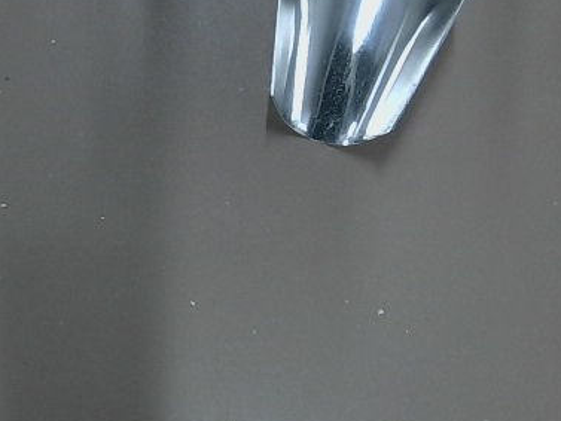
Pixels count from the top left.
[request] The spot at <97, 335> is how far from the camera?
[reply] 0.371 m
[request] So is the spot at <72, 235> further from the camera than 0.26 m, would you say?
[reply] yes
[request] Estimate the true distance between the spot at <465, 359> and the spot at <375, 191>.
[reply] 0.103 m
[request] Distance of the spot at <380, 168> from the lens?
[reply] 0.387 m
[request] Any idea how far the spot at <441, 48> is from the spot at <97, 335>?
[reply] 0.248 m
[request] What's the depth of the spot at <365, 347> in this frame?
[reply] 0.382 m
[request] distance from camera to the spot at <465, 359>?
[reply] 0.386 m
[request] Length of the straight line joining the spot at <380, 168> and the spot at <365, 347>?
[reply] 0.098 m
